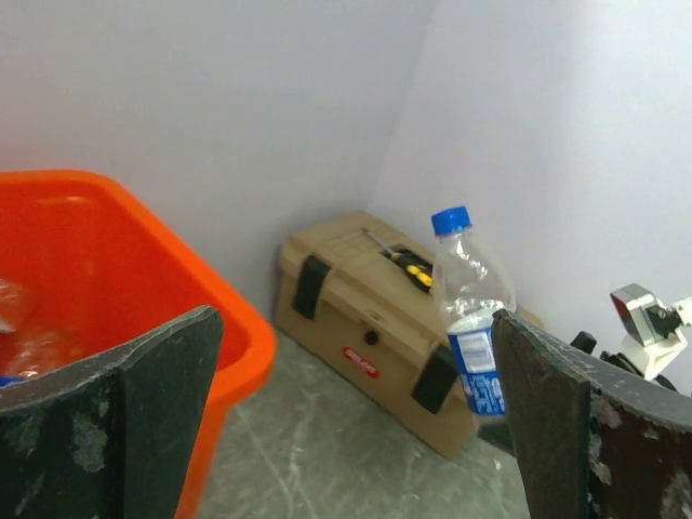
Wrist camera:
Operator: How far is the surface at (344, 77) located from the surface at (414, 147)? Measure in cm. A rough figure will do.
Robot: Looks like 22 cm.
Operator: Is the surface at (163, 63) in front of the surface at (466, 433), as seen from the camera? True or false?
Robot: True
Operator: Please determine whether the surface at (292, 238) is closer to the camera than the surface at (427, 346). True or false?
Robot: False
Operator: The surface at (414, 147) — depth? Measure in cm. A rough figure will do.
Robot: About 90 cm.
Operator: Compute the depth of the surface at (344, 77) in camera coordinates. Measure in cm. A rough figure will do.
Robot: The camera is 74 cm from the surface at (344, 77).
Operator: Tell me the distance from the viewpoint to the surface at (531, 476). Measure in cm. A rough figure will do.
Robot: Close to 11 cm.
